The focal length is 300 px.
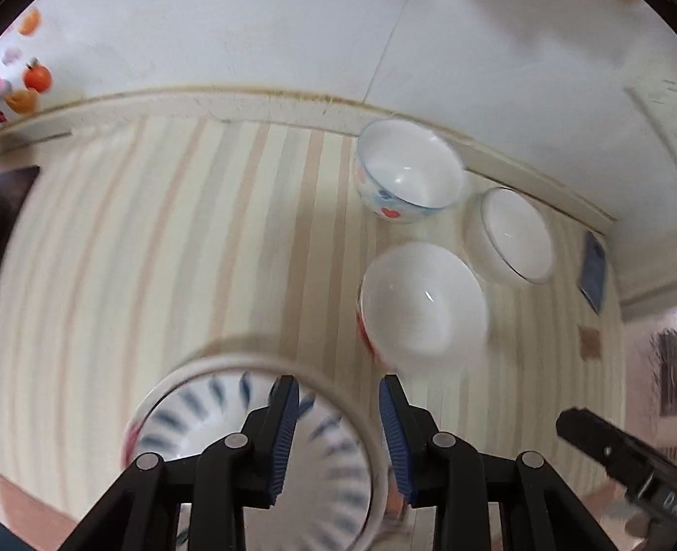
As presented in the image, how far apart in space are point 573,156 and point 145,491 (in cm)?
54.2

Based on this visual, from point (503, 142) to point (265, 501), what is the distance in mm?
454

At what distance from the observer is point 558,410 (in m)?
0.288

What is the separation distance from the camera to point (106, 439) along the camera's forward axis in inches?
6.89

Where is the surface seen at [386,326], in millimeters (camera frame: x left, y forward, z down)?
(-44, 272, 46)

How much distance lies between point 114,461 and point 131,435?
48 millimetres

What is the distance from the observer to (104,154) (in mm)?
270

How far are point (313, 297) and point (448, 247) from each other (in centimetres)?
16.5

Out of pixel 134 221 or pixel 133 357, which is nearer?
pixel 133 357

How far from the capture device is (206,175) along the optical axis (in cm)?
28.7

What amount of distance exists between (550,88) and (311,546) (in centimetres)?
51.9

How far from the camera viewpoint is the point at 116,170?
0.266m

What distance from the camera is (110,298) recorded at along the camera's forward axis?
8.68 inches

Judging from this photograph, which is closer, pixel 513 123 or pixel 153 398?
pixel 153 398

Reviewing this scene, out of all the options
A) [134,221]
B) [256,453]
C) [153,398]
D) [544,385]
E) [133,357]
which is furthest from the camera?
[544,385]

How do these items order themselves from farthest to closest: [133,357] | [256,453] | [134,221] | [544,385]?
[544,385], [134,221], [133,357], [256,453]

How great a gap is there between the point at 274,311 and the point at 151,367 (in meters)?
0.121

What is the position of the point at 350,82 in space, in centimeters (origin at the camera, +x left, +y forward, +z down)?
(-1.4, 29.9, -22.4)

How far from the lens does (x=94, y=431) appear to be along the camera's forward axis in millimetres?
174

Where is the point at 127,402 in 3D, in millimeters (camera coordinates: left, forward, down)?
(180, 194, 103)

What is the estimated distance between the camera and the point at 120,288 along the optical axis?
22.6cm

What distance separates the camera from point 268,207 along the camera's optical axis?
0.289 metres

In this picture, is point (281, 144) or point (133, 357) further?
point (281, 144)
